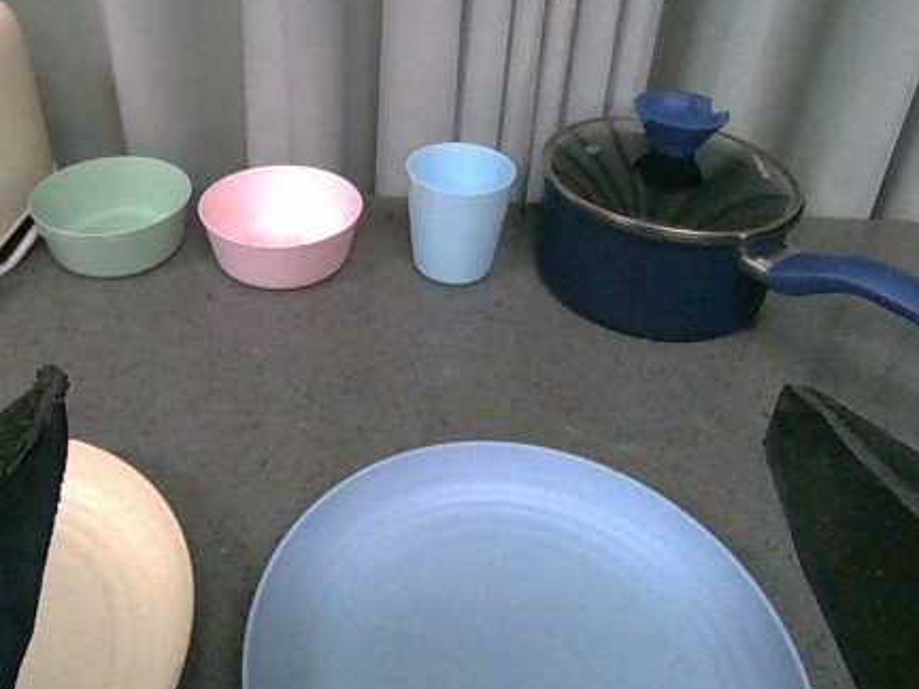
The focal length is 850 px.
- Up or down, in the image from the gripper's camera, to point the fingers at the cream-beige plate at (118,579)?
a. up
b. down
- b. down
- How would the gripper need to translate, in its own coordinates, for its tips to touch the light blue plate at (522,602)?
a. left by 3 inches, then up by 11 inches, then forward by 7 inches
b. right by 3 inches, then down by 11 inches, then forward by 7 inches
c. left by 3 inches, then down by 11 inches, then forward by 7 inches
d. right by 3 inches, then up by 11 inches, then forward by 7 inches
- b. right by 3 inches, then down by 11 inches, then forward by 7 inches
- For the dark blue lidded pot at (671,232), what's the left/right correction for the gripper?
a. right by 7 inches
b. left by 7 inches
- a. right by 7 inches
- The cream-beige plate at (118,579) sits on which side of the fingers, left or right?
a. right
b. left
- b. left
- What distance along the pointing axis separates the jaws from the dark blue lidded pot?
a. 23 inches
b. 5 inches
c. 9 inches
d. 14 inches
- d. 14 inches
